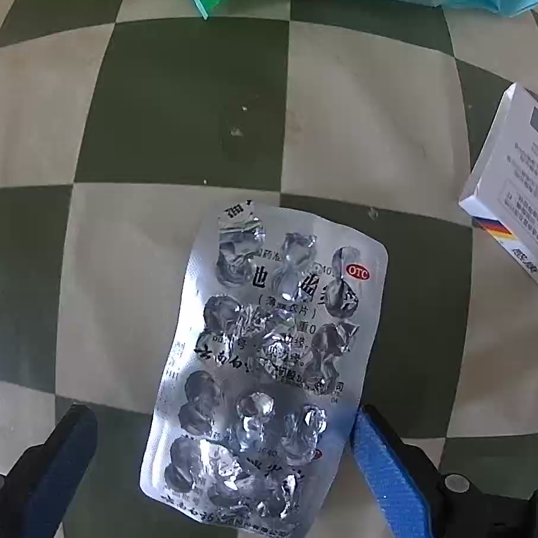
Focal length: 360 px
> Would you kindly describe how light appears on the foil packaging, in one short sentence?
The shiny packaging catches bright highlights and reflections.
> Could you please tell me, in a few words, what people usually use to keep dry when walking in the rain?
An umbrella or raincoat
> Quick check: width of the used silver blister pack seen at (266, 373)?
6.4 cm.
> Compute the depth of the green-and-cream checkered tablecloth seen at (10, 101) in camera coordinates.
13.9 cm.
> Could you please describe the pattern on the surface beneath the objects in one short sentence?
It has a checkered pattern of dark green and cream squares.
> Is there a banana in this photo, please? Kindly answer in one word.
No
